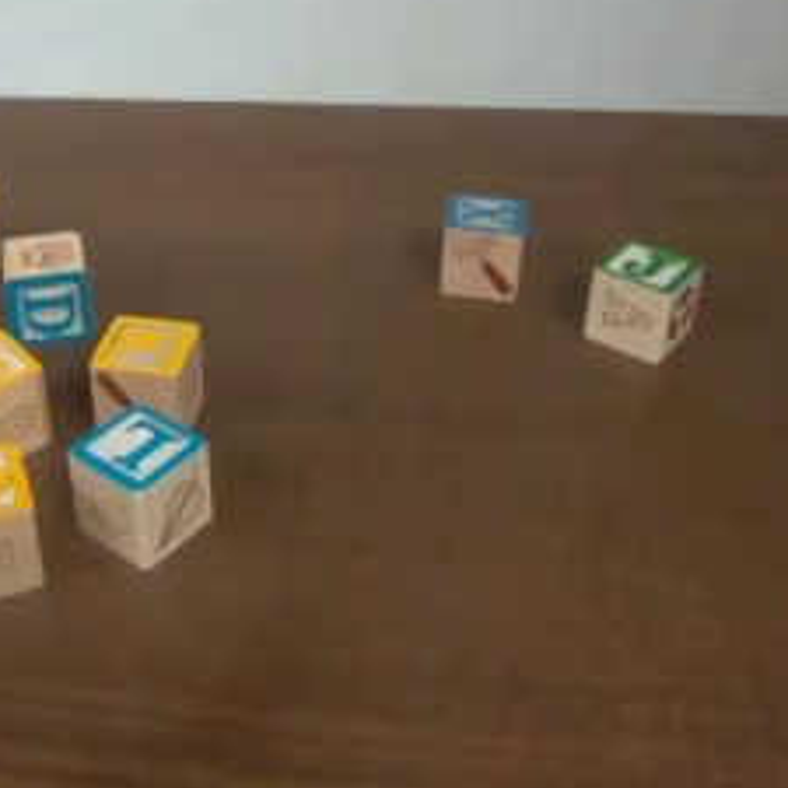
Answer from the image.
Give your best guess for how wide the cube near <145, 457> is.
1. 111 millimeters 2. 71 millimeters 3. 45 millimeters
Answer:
3
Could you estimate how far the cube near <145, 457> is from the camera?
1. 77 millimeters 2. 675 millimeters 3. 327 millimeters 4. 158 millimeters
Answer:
3
